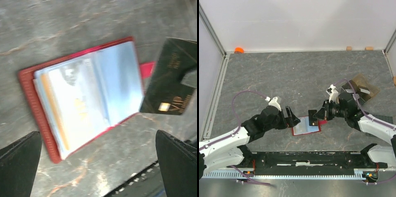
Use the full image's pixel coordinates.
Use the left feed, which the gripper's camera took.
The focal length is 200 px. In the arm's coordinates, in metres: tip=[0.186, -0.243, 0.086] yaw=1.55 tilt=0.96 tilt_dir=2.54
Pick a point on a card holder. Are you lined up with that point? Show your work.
Card holder: at (86, 98)
Spot straight below the gripper: (56, 123)
Offset right in the picture ~ 0.037 m
Offset up in the picture ~ 0.024 m
Picture right, in the arm's axes = (cos(yaw), sin(yaw)) = (cos(1.55), sin(1.55)) = (0.021, 1.000)
Picture up, in the arm's axes = (-sin(yaw), cos(yaw)) = (-1.000, 0.021)
Move = offset right * picture right + offset up * picture up = 0.037 * (0.021, 1.000) + 0.024 * (-1.000, 0.021) = (-0.023, 0.038) m
Goal = tip + move = (0.186, -0.243) + (-0.023, 0.038) = (0.163, -0.205) m
Distance to move = sqrt((-0.023)**2 + 0.038**2) = 0.044 m
Lined up (within 0.02 m)? 0.044 >= 0.02, so no
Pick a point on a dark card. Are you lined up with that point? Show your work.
Dark card: at (171, 78)
Spot straight below the gripper: (56, 123)
Offset right in the picture ~ 0.089 m
Offset up in the picture ~ 0.045 m
Picture right, in the arm's axes = (cos(yaw), sin(yaw)) = (cos(1.55), sin(1.55)) = (0.021, 1.000)
Picture up, in the arm's axes = (-sin(yaw), cos(yaw)) = (-1.000, 0.021)
Move = offset right * picture right + offset up * picture up = 0.089 * (0.021, 1.000) + 0.045 * (-1.000, 0.021) = (-0.043, 0.090) m
Goal = tip + move = (0.186, -0.243) + (-0.043, 0.090) = (0.143, -0.153) m
Distance to move = sqrt((-0.043)**2 + 0.090**2) = 0.100 m
Lined up (within 0.02 m)? 0.100 >= 0.02, so no
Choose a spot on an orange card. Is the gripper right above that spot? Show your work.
Orange card: at (52, 103)
Spot straight below the gripper: (56, 123)
Offset right in the picture ~ -0.004 m
Offset up in the picture ~ 0.021 m
Picture right, in the arm's axes = (cos(yaw), sin(yaw)) = (cos(1.55), sin(1.55)) = (0.021, 1.000)
Picture up, in the arm's axes = (-sin(yaw), cos(yaw)) = (-1.000, 0.021)
Move = offset right * picture right + offset up * picture up = -0.004 * (0.021, 1.000) + 0.021 * (-1.000, 0.021) = (-0.021, -0.004) m
Goal = tip + move = (0.186, -0.243) + (-0.021, -0.004) = (0.165, -0.247) m
Distance to move = sqrt((-0.021)**2 + (-0.004)**2) = 0.021 m
Lined up (within 0.02 m)? 0.021 >= 0.02, so no
